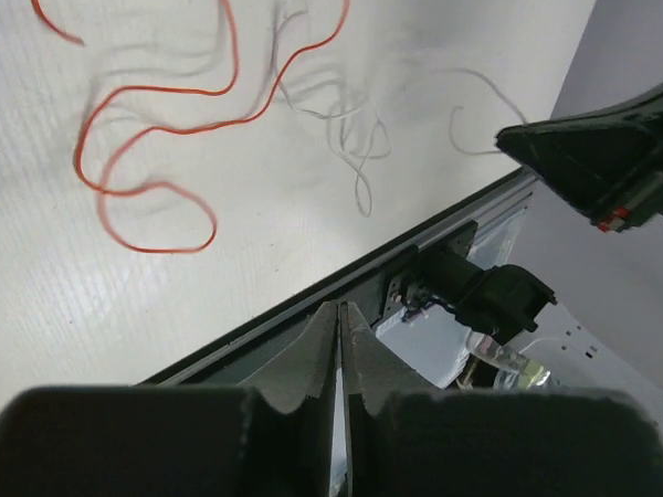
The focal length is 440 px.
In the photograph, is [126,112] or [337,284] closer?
[126,112]

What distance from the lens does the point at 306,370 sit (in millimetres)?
86

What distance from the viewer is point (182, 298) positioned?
0.307 meters

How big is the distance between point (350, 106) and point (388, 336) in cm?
36.7

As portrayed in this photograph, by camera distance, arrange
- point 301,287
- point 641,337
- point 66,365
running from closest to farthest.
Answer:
point 66,365 → point 301,287 → point 641,337

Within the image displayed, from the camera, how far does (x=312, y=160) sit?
0.329m

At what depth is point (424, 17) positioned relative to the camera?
1.103 ft

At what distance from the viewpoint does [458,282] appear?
1.752 feet

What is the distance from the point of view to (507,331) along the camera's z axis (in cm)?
48.6

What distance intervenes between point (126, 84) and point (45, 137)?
44mm

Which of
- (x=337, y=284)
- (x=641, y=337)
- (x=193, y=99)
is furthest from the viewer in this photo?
(x=641, y=337)

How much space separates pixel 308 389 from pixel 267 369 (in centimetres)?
1.5

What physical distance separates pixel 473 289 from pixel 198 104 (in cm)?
38.9

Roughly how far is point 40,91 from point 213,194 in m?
0.110

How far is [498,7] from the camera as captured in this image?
0.401 meters

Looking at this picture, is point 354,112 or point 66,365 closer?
point 66,365

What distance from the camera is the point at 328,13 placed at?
27.3cm

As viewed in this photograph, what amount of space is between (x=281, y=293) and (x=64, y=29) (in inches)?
9.83

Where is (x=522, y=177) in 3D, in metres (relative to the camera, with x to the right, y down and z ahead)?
(0.304, -0.113, 0.682)

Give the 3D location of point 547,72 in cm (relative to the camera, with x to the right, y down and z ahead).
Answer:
(27.8, -22.6, 55.0)

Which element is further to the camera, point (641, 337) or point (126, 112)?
point (641, 337)

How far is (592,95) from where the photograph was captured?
63.5 cm

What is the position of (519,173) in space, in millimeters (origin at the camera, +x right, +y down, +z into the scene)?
(299, -118, 679)
